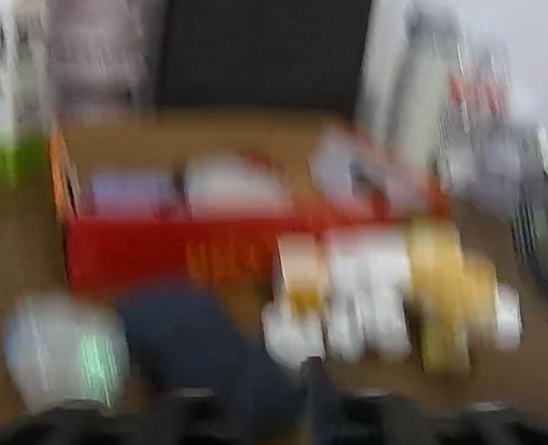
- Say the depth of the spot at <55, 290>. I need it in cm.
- About 38.0 centimeters
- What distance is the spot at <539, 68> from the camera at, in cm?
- About 86.9 centimeters
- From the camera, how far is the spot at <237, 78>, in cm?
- About 65.3 centimeters
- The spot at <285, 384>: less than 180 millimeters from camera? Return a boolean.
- False
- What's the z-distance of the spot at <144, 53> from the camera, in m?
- About 0.636 meters
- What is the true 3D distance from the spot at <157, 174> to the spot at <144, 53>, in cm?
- About 17.0 centimeters
